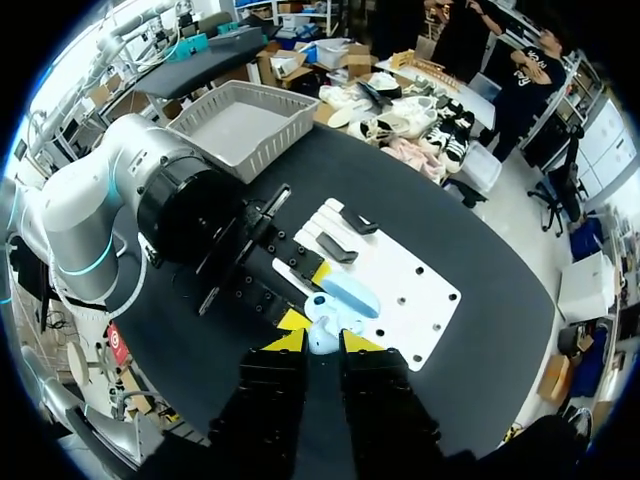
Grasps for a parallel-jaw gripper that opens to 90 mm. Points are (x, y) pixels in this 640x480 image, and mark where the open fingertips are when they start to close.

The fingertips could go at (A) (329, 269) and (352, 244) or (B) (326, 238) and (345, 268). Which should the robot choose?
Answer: A

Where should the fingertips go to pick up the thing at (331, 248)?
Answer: [[326, 267], [343, 238]]

